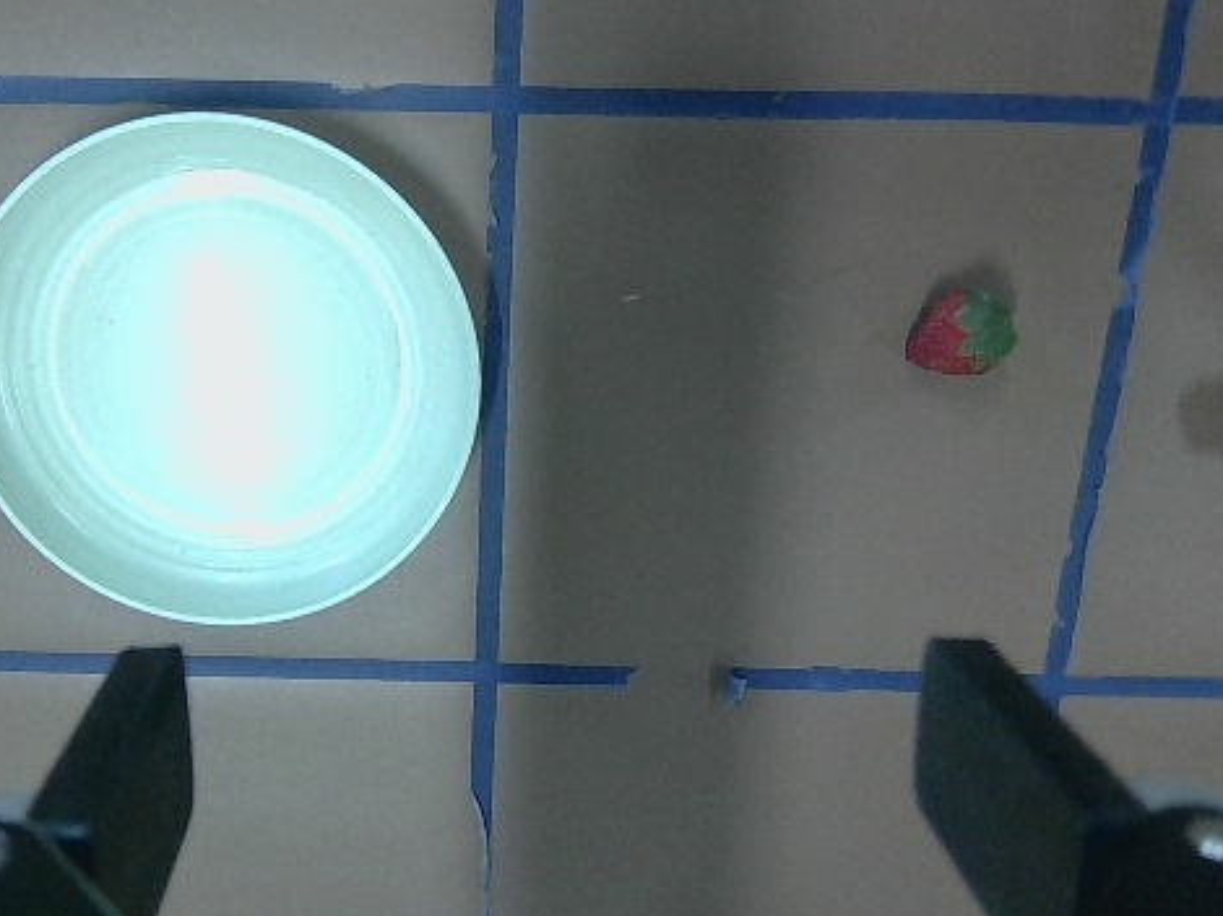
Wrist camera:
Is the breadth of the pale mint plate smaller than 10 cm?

no

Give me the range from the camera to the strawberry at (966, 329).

approx. 43.7 cm

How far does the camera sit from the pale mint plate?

approx. 47.0 cm

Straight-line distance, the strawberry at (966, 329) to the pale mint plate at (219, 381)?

approx. 27.7 cm

